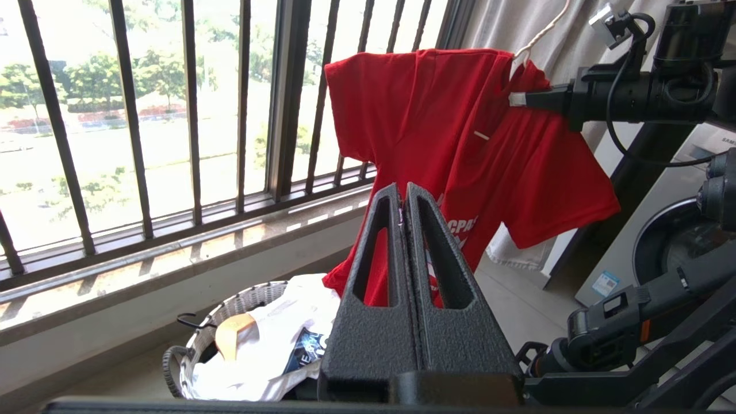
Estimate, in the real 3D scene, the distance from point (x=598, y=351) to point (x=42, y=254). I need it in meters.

1.164 m.

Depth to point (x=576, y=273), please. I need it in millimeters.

1654 mm.

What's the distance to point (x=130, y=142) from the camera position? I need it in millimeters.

890 mm.

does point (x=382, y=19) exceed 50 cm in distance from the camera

Yes.

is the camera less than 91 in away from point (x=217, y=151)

Yes.

